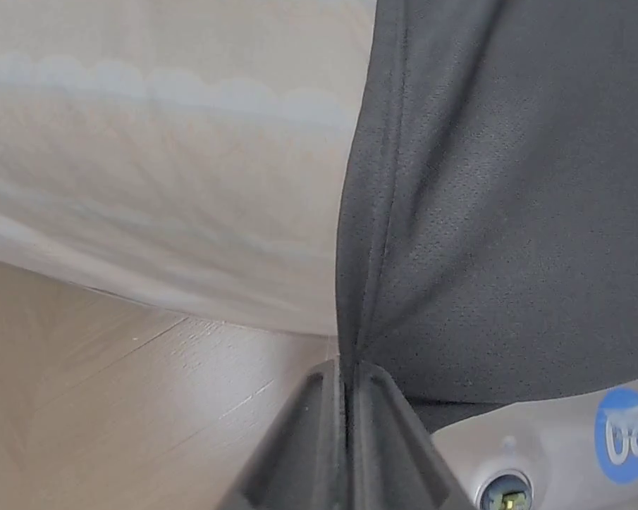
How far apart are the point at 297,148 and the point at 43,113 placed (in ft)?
0.39

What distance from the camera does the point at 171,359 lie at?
50.1cm

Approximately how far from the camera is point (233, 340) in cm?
52.1

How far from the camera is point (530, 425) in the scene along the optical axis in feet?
0.93

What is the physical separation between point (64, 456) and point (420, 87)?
62.0 cm

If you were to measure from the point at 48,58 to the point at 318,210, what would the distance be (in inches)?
5.54

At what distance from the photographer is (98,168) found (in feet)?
0.50

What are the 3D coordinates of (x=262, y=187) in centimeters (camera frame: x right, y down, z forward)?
(-2.4, -2.8, 14.9)

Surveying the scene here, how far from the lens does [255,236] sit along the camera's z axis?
171 mm

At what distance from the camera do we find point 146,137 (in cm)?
13.8

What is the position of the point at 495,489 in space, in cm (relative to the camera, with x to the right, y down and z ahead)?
(13.8, 19.8, 26.0)

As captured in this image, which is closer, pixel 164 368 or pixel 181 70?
pixel 181 70

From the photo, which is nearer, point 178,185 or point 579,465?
point 178,185

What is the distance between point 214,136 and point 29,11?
0.12 m

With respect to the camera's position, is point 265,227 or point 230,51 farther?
point 265,227

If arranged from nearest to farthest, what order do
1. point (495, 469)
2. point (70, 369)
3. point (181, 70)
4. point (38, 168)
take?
1. point (181, 70)
2. point (38, 168)
3. point (495, 469)
4. point (70, 369)

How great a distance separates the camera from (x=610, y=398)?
293mm

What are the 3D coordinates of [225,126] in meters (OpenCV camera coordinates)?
(-0.038, -0.050, 0.137)

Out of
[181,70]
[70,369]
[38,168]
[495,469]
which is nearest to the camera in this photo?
[181,70]

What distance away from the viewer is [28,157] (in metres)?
0.16

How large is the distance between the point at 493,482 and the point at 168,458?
1.335ft

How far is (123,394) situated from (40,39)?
0.48 m

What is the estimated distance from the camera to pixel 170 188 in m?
0.15
